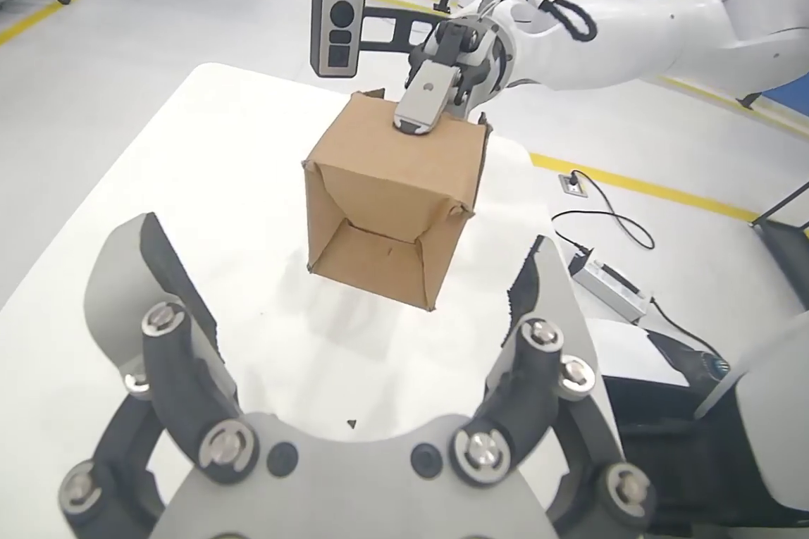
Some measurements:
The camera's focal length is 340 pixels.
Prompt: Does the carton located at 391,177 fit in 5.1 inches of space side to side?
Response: yep

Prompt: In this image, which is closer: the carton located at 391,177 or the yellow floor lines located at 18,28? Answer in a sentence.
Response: I'd say the carton.

